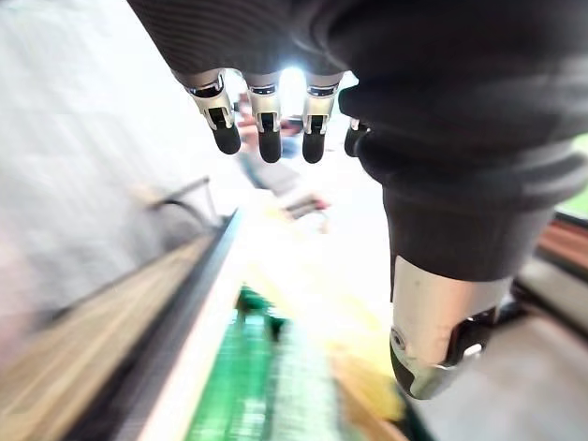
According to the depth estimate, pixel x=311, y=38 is 6 cm from the camera.
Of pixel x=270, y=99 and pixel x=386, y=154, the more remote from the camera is pixel x=270, y=99.
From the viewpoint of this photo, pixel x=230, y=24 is 7 cm away.
